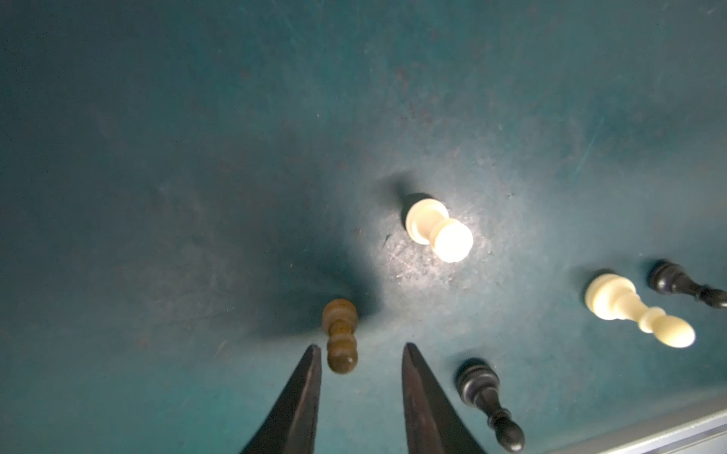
Which sits in front relative to the camera, the spot at pixel <500, 299> or the spot at pixel <265, 151>? Answer in JSON.
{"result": "spot at pixel <265, 151>"}

what depth is the spot at pixel <416, 412> at
Answer in centimeters. Answer in JSON.
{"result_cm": 7.7}

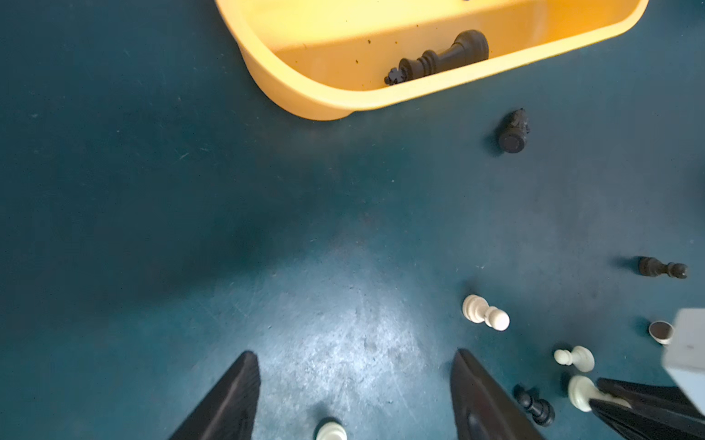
Which sits in front relative to the camera, the spot at pixel <529, 336> or the spot at pixel <632, 274>? Answer in JSON.
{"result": "spot at pixel <529, 336>"}

what depth is the spot at pixel <608, 212> at
Answer in centimeters. Answer in JSON.
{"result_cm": 24.7}

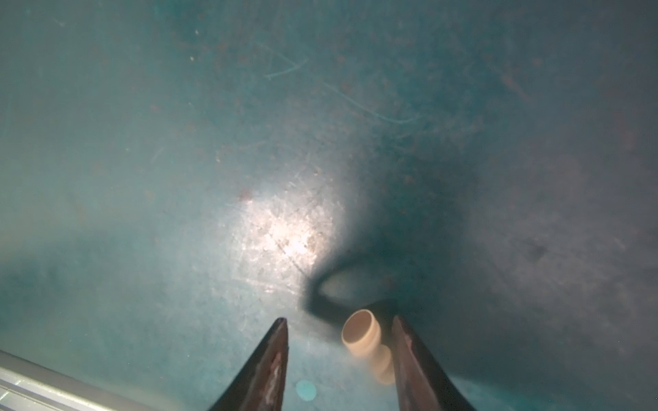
what depth is the spot at pixel <510, 371> at
Answer in centimeters. Answer in JSON.
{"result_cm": 9.4}

